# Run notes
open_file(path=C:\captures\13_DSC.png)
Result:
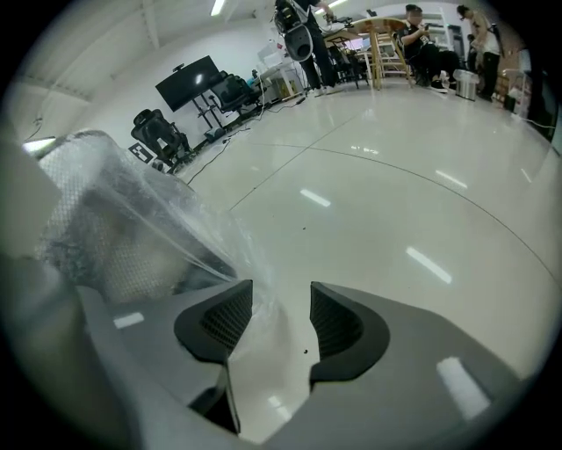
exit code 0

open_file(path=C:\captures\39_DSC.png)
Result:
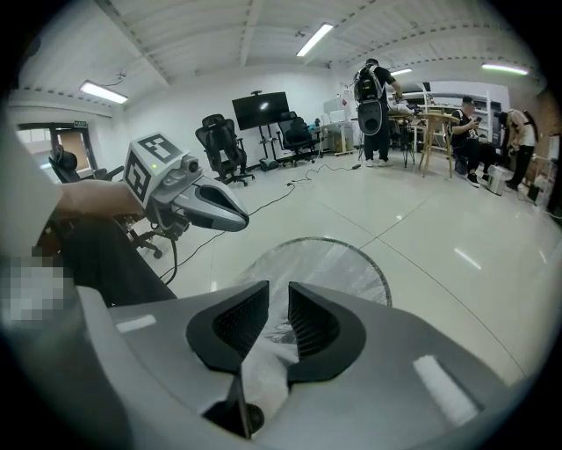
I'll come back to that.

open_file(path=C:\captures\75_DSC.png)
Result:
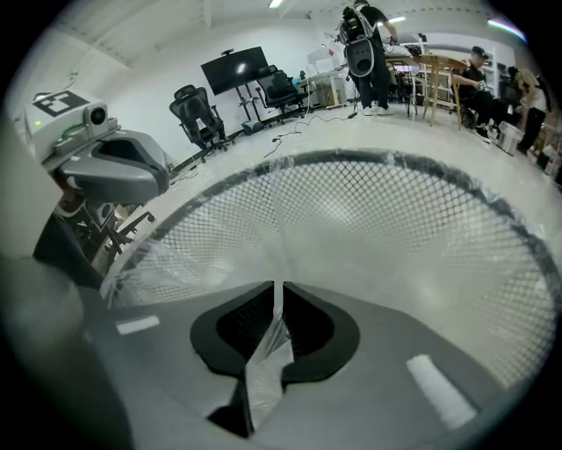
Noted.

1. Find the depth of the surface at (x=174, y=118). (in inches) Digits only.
76.3
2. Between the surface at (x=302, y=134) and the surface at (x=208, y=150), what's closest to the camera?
surface at (x=302, y=134)
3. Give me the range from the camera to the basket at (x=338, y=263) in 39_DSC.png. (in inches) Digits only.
9.3
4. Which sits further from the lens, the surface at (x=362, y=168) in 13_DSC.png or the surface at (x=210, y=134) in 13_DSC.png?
surface at (x=210, y=134) in 13_DSC.png
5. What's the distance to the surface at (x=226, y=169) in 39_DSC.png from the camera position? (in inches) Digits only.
80.3
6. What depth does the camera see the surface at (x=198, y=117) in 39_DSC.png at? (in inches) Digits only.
92.6
